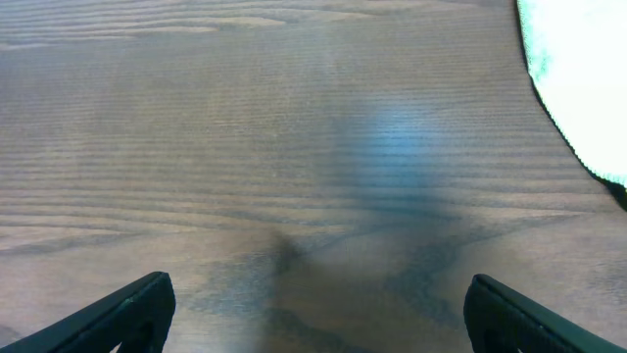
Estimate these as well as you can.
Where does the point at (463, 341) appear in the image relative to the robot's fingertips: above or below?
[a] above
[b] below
b

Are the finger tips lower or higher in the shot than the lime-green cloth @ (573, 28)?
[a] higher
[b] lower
b

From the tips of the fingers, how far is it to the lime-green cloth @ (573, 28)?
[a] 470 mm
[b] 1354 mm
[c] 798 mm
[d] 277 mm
d

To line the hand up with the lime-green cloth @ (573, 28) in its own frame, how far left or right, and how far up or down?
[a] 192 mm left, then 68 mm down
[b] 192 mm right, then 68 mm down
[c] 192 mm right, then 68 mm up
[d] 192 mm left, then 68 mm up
c

